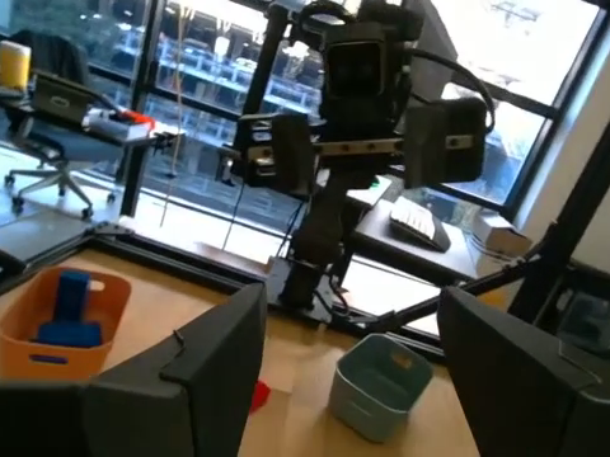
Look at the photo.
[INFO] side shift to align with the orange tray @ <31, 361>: 28.3 centimetres to the left
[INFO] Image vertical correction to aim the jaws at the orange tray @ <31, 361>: down
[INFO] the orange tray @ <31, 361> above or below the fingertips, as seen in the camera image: below
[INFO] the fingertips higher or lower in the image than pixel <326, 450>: higher
